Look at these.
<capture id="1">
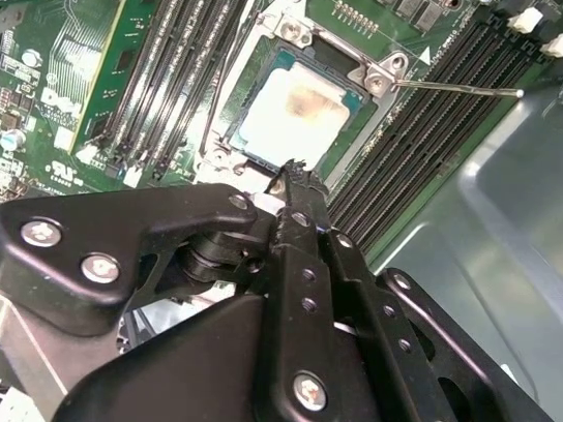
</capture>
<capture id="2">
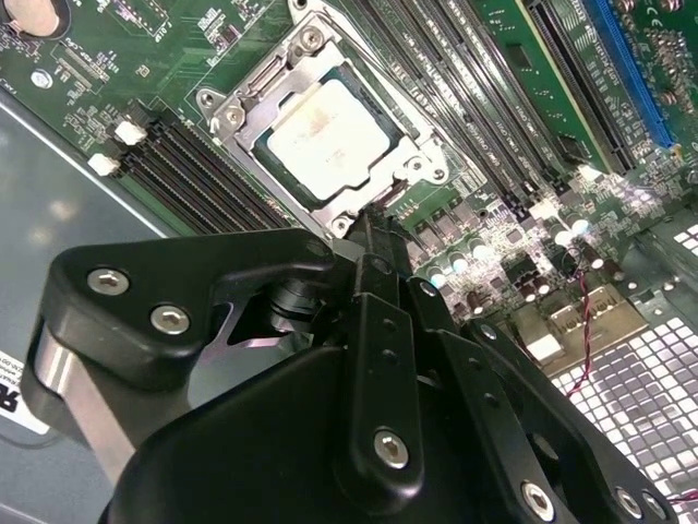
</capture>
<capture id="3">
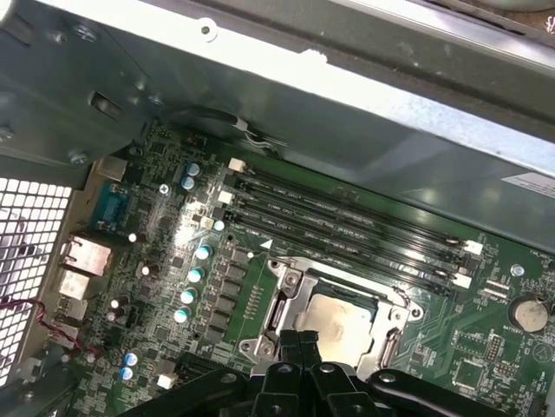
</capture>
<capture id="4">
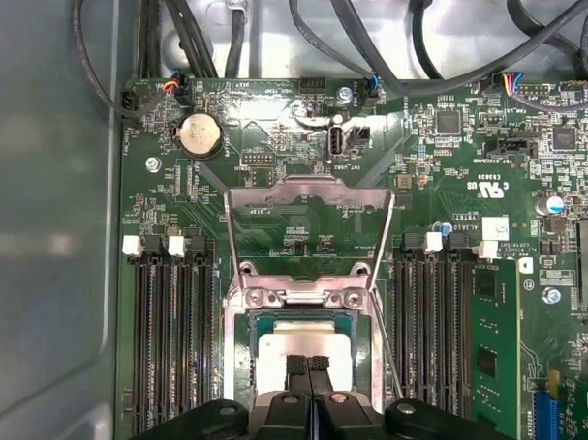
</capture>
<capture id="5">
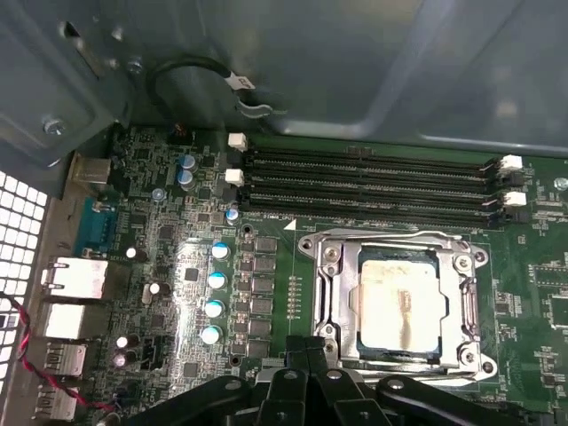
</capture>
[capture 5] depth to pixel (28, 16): 0.10 meters
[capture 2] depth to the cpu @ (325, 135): 0.19 meters
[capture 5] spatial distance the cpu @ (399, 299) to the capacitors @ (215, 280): 0.09 meters
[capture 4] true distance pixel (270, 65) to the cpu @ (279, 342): 0.14 meters
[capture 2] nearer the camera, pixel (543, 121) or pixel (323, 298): pixel (323, 298)
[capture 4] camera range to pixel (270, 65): 0.21 meters
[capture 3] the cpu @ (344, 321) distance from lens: 0.21 meters
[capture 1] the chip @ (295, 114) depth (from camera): 0.20 meters
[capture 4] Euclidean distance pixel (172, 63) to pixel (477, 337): 0.21 meters
